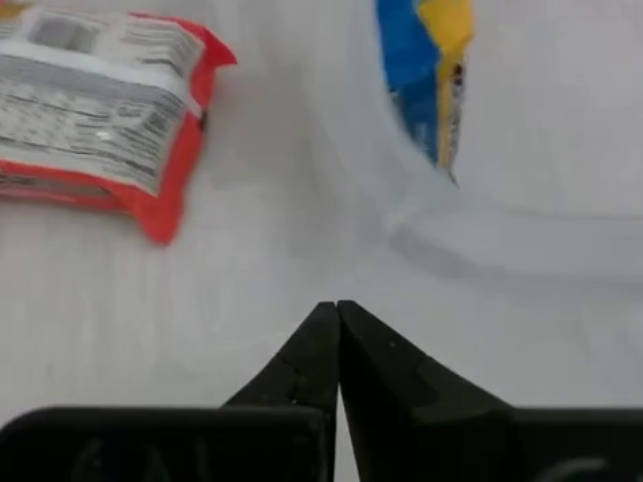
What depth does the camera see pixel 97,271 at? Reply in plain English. Looks like 0.193 m.
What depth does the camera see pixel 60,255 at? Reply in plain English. Looks like 0.193 m.
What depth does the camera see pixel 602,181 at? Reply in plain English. Looks like 0.254 m.
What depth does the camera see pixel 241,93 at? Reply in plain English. Looks like 0.243 m.
